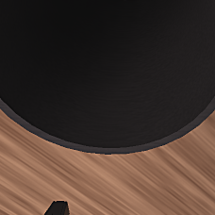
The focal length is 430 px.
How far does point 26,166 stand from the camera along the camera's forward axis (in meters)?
0.312

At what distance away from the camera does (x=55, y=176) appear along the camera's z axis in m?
0.316

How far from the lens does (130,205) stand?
328 mm

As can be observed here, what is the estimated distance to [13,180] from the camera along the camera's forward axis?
0.321 meters
